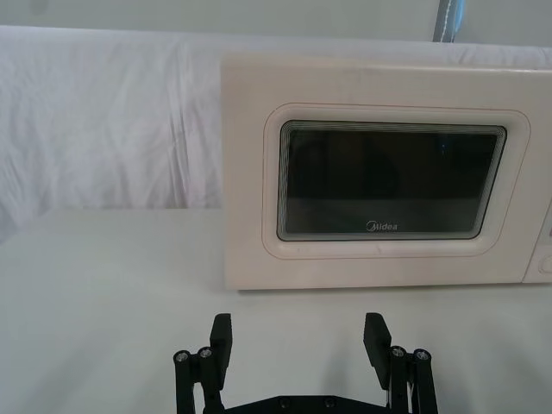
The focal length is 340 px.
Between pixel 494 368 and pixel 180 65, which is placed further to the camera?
pixel 180 65

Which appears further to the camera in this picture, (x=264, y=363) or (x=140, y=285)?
(x=140, y=285)

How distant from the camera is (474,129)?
324mm

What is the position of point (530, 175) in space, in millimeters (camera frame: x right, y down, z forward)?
(254, -33, 340)

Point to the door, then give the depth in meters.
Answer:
(388, 177), 0.344 meters

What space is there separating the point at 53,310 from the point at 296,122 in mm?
343

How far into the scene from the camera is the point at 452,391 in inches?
11.58

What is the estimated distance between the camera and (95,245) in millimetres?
521

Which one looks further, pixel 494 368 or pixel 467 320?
pixel 467 320

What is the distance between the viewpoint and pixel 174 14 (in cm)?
81.6

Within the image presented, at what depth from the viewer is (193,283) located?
438 millimetres

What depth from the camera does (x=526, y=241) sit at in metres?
0.374

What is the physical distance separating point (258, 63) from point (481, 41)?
0.853 metres

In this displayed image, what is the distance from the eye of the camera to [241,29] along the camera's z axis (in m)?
0.837

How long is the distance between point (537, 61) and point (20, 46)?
0.959 m

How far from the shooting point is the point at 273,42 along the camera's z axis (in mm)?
615

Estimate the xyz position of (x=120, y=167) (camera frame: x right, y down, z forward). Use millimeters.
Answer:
(-312, -79, 672)

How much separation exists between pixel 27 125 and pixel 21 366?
1.632 ft
